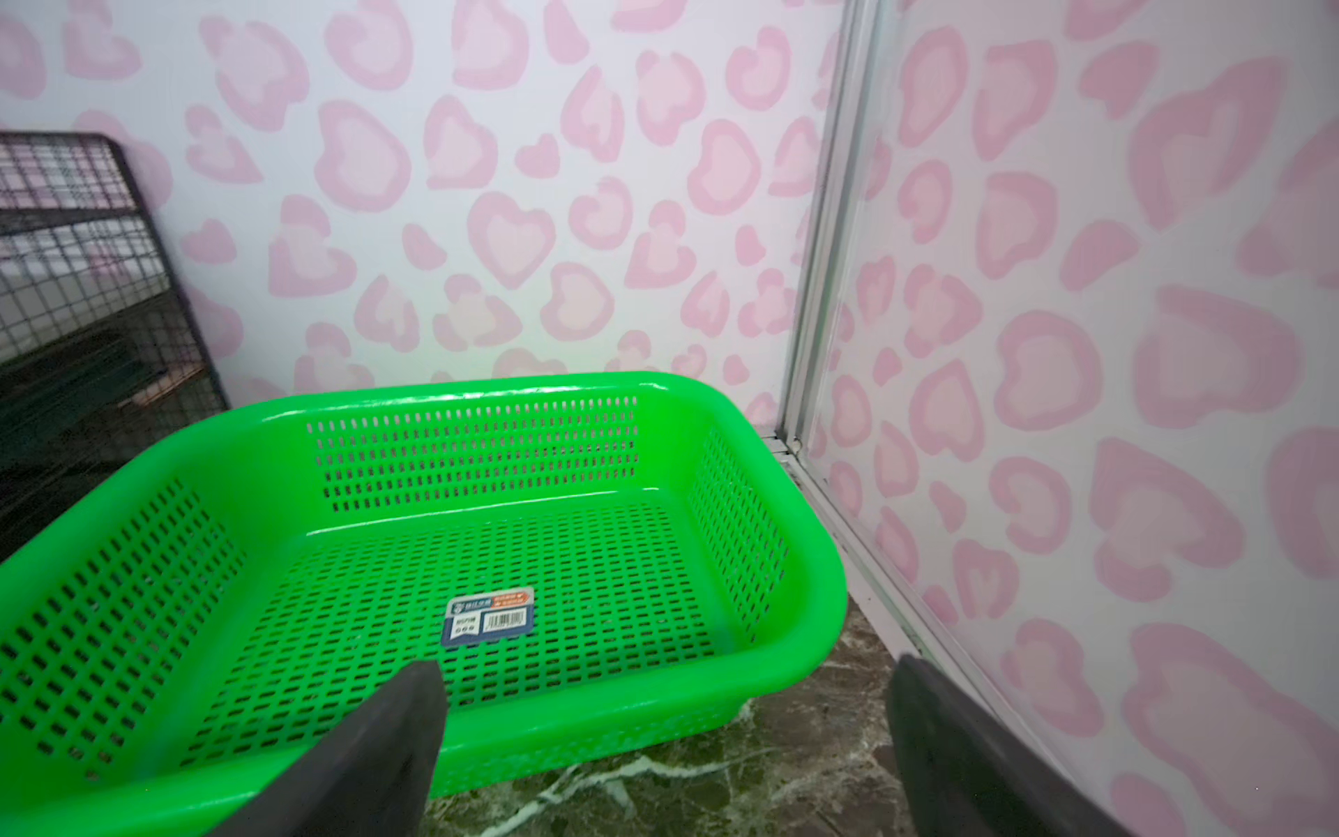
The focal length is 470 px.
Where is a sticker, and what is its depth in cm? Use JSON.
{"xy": [485, 617], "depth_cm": 30.2}
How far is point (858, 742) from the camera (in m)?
0.256
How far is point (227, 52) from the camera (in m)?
0.328
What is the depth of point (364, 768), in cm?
7.2
